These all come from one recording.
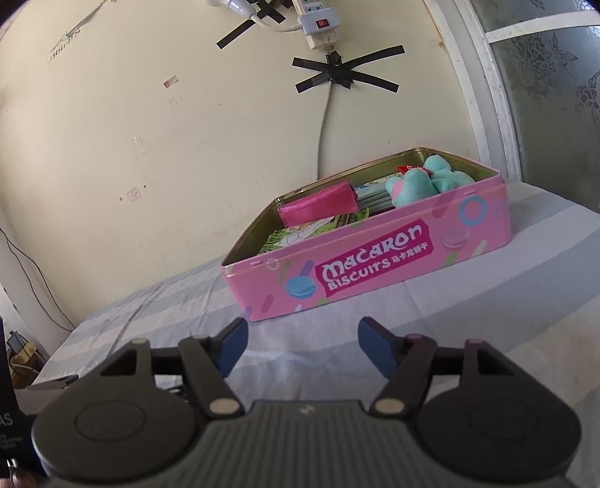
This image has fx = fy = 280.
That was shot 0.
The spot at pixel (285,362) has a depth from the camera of 9.0in.
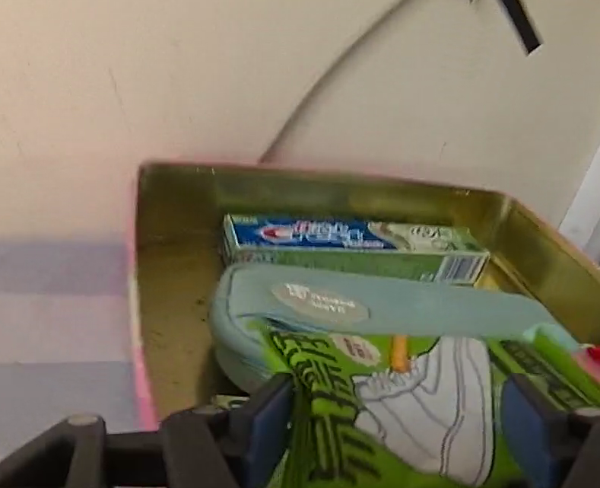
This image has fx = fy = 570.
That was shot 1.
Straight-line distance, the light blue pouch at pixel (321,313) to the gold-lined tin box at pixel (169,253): 5.4in.
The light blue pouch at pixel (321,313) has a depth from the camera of 11.5in.
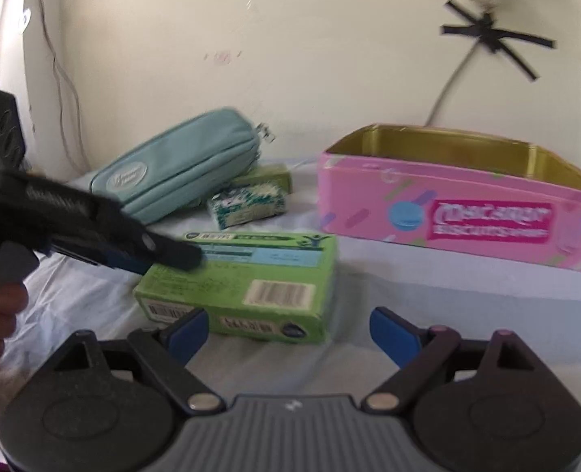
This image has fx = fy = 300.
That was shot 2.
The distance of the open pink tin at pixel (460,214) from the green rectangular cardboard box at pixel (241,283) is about 6.8in.
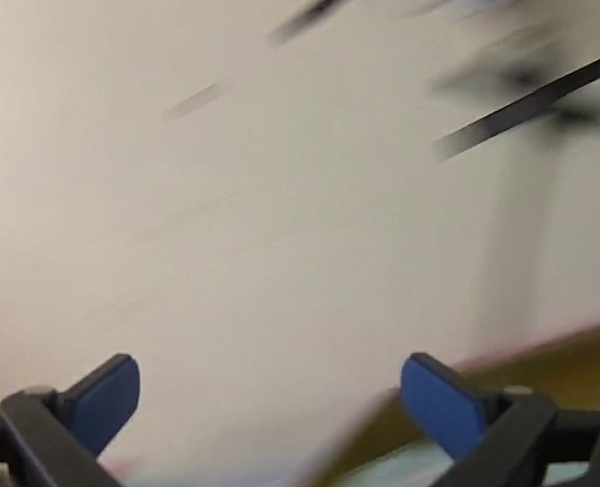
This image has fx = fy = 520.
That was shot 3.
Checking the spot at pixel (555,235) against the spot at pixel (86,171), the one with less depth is the spot at pixel (555,235).
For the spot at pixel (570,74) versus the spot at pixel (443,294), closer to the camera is the spot at pixel (570,74).
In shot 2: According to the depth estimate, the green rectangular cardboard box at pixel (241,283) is 7.0in from the camera.
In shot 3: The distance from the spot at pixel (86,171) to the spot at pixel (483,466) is 24.0in.
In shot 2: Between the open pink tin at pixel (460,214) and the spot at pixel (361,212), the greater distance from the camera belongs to the spot at pixel (361,212).
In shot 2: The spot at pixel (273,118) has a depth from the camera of 21.4in.
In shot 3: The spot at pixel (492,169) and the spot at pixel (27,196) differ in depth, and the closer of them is the spot at pixel (492,169).
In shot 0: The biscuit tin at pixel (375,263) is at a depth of 9.9in.
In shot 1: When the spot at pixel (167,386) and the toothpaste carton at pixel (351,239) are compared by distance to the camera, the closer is the spot at pixel (167,386).
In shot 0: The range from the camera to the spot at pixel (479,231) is 8.9in.
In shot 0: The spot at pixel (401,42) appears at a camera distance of 15.9in.
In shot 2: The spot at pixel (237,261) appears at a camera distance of 7.7in.
